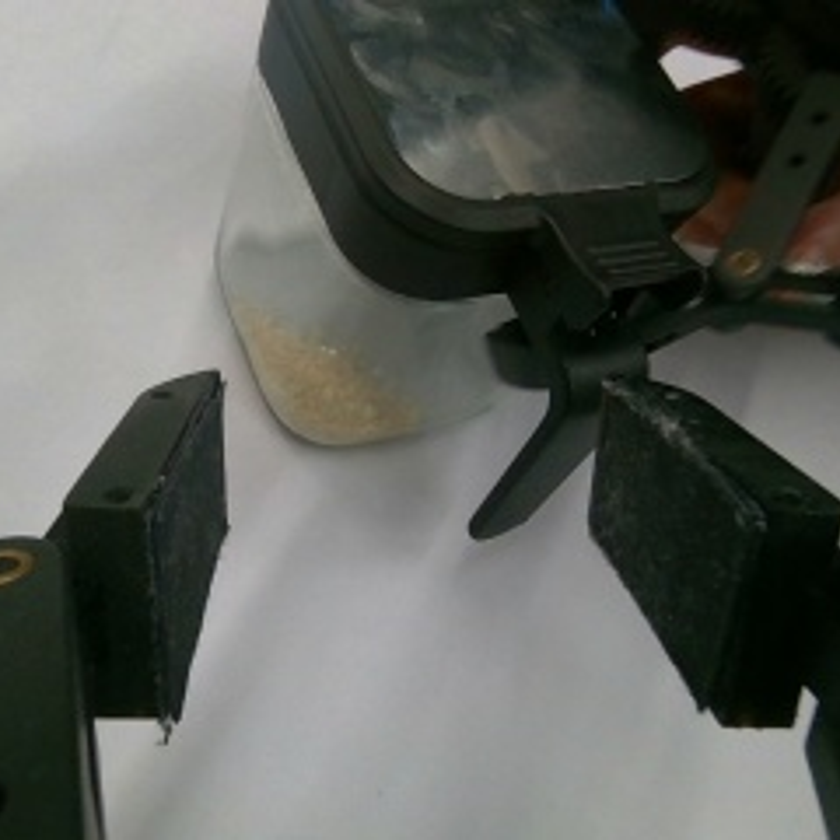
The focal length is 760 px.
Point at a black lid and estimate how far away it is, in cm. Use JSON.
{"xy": [481, 113], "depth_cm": 13.5}
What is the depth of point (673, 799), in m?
0.173
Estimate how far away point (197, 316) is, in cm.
19.7
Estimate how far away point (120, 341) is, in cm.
18.8
